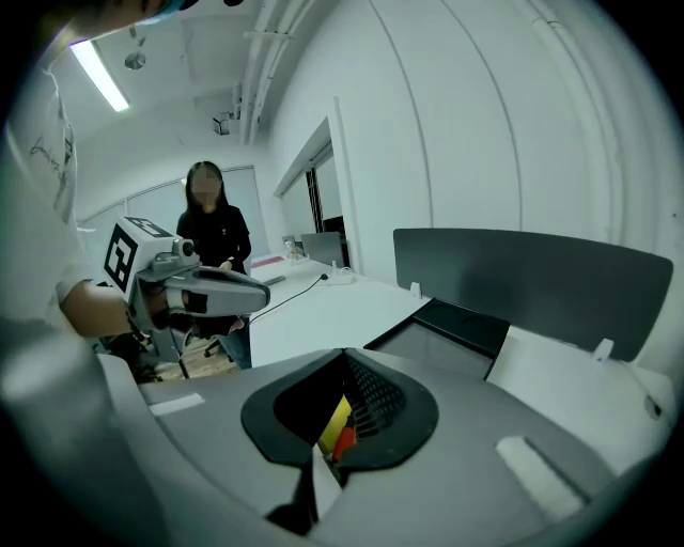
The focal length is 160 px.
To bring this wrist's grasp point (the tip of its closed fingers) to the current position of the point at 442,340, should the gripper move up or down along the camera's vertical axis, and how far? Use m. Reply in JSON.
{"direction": "down", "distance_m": 0.090}

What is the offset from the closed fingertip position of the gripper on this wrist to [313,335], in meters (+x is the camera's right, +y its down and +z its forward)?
(-0.084, 0.149, 0.361)

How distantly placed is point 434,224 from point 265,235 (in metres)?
2.734

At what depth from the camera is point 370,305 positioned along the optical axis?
23.06 inches

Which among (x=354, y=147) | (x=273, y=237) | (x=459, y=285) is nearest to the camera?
(x=459, y=285)

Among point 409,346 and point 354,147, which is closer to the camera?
point 409,346

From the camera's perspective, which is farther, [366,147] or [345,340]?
[366,147]

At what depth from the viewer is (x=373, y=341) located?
304 millimetres

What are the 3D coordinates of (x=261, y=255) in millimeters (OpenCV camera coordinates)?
(-1447, -250, 2651)

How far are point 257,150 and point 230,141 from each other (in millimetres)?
514

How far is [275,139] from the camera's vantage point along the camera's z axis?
1877 mm

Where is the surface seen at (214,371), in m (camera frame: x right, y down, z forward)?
(-1.284, 1.009, 1.187)

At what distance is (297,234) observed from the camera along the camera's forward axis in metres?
2.337

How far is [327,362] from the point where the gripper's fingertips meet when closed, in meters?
0.022

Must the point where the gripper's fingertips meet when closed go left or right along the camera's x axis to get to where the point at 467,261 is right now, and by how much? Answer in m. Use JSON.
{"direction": "right", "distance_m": 0.348}

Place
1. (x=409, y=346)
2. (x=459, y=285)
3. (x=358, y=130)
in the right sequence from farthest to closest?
(x=358, y=130) > (x=459, y=285) > (x=409, y=346)

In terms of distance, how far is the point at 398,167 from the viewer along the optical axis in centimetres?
59.1

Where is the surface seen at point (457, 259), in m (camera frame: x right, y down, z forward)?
(0.325, -0.031, 0.401)

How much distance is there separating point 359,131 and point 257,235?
2.459m

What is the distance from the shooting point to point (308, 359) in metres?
0.085

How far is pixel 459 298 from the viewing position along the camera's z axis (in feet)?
1.410

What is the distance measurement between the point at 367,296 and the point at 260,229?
2595 millimetres

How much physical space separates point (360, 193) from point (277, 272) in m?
0.908

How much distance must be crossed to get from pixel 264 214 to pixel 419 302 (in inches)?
110.72

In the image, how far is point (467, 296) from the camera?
403 millimetres

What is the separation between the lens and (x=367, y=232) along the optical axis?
88.4 cm

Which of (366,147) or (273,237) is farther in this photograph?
(273,237)
